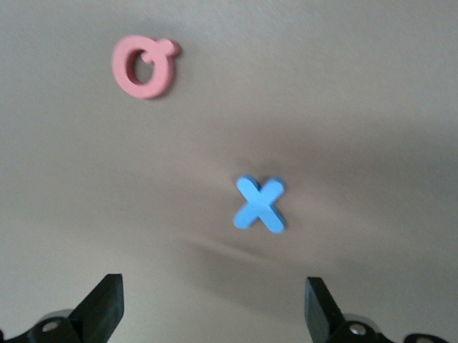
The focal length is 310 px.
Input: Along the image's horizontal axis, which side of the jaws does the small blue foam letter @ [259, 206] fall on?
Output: Right
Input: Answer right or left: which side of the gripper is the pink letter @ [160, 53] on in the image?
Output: Left
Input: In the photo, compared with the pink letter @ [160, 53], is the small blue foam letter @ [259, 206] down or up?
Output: Down
